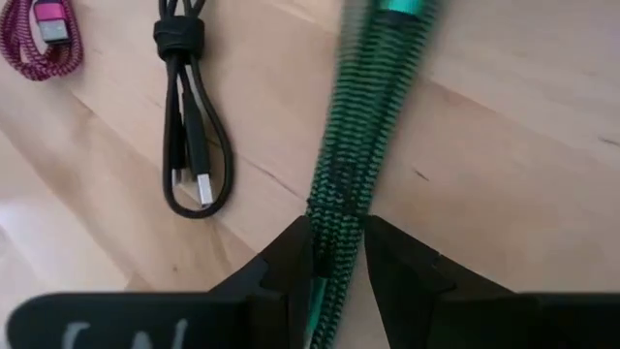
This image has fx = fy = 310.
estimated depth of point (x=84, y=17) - 165mm.
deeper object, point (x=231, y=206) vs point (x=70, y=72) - Point (x=70, y=72).
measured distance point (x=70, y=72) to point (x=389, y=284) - 188mm.
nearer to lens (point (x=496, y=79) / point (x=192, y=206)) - Point (x=496, y=79).
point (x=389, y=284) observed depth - 83mm.
